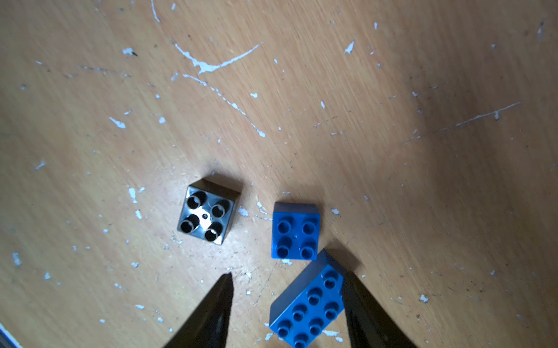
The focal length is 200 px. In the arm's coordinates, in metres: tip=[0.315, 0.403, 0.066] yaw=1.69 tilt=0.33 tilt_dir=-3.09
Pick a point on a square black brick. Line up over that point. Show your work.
Square black brick: pixel (208, 212)
Where the gripper would land: (282, 248)
Error right in the image ≈ -0.048 m
Error up in the image ≈ 0.022 m
Image right, in the arm's axes = (cos(yaw), sin(yaw)) = (cos(1.69), sin(1.69)) = (-0.119, 0.993)
Image up, in the arm's axes = (-sin(yaw), cos(yaw)) = (-0.993, -0.119)
Move = error right × image right + error up × image up = -0.048 × (-0.119, 0.993) + 0.022 × (-0.993, -0.119) = (-0.016, -0.050) m
Goal = tip + move = (0.315, 0.403) + (-0.016, -0.050) = (0.299, 0.353) m
Length of the move = √((-0.016)² + (-0.050)²) = 0.052 m
Lined up before moving (within 0.02 m)? 0.052 ≥ 0.02, so no
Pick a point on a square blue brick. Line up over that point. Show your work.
Square blue brick: pixel (294, 232)
Where the gripper would land: (282, 248)
Error right in the image ≈ 0.008 m
Error up in the image ≈ 0.009 m
Image right, in the arm's axes = (cos(yaw), sin(yaw)) = (cos(1.69), sin(1.69)) = (-0.119, 0.993)
Image up, in the arm's axes = (-sin(yaw), cos(yaw)) = (-0.993, -0.119)
Move = error right × image right + error up × image up = 0.008 × (-0.119, 0.993) + 0.009 × (-0.993, -0.119) = (-0.010, 0.007) m
Goal = tip + move = (0.315, 0.403) + (-0.010, 0.007) = (0.305, 0.410) m
Length of the move = √((-0.010)² + 0.007²) = 0.012 m
Lined up before moving (within 0.02 m)? 0.012 < 0.02, so yes
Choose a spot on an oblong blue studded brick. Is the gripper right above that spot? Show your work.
Oblong blue studded brick: pixel (308, 304)
Where the gripper would land: (282, 248)
Error right in the image ≈ 0.019 m
Error up in the image ≈ -0.038 m
Image right, in the arm's axes = (cos(yaw), sin(yaw)) = (cos(1.69), sin(1.69)) = (-0.119, 0.993)
Image up, in the arm's axes = (-sin(yaw), cos(yaw)) = (-0.993, -0.119)
Move = error right × image right + error up × image up = 0.019 × (-0.119, 0.993) + (-0.038) × (-0.993, -0.119) = (0.035, 0.023) m
Goal = tip + move = (0.315, 0.403) + (0.035, 0.023) = (0.350, 0.426) m
Length of the move = √(0.035² + 0.023²) = 0.042 m
Lined up (within 0.02 m)? 0.042 ≥ 0.02, so no
